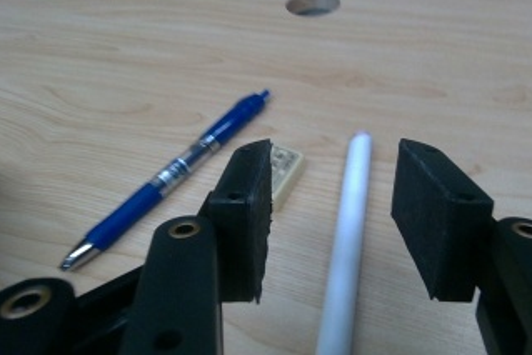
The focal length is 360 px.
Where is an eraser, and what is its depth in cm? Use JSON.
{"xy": [286, 174], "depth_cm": 18.2}
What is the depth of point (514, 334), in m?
0.063
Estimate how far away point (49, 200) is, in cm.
19.9
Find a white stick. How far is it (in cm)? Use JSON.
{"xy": [346, 239], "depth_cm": 16.0}
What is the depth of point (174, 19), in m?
0.331
